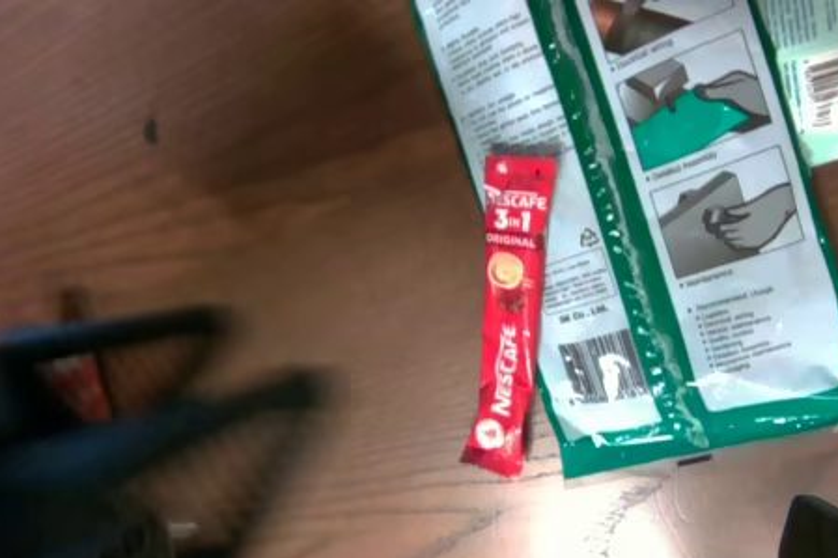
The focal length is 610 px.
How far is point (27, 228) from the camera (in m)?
0.401
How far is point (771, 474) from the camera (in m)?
0.272
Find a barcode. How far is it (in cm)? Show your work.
Pixel: (605, 372)
Edges: (568, 378), (637, 362)
Span in pixels = √((637 - 568)² + (378 - 362)²) = 71 px
Real span ≈ 3.2 cm
Depth = focal length · real span / span in pixels = 610 · 3.2 / 71 = 27.5 cm
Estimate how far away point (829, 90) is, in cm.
22.6
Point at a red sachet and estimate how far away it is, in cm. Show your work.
Pixel: (521, 176)
Edges: (492, 468), (522, 158)
Span in pixels = √((522 - 492)² + (468 - 158)²) = 311 px
Real span ≈ 14.8 cm
Depth = focal length · real span / span in pixels = 610 · 14.8 / 311 = 29.0 cm
